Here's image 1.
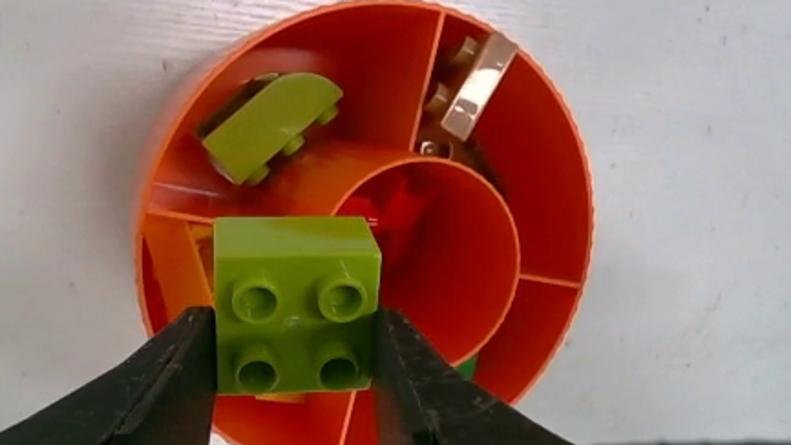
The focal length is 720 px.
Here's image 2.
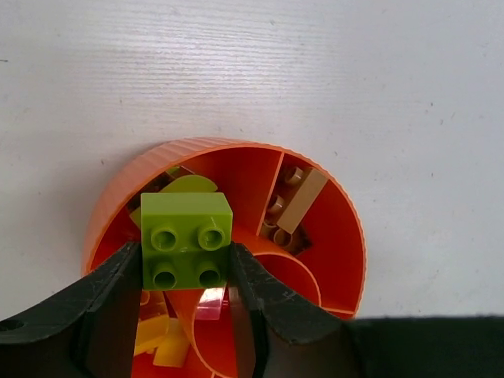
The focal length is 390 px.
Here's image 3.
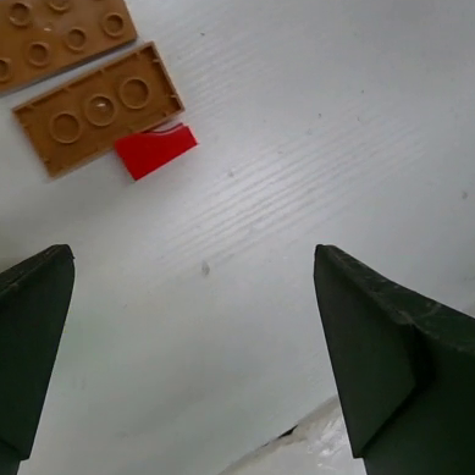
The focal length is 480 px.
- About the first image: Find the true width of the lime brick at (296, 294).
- Roughly 1.2 in
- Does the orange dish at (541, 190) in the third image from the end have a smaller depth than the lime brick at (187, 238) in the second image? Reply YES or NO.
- NO
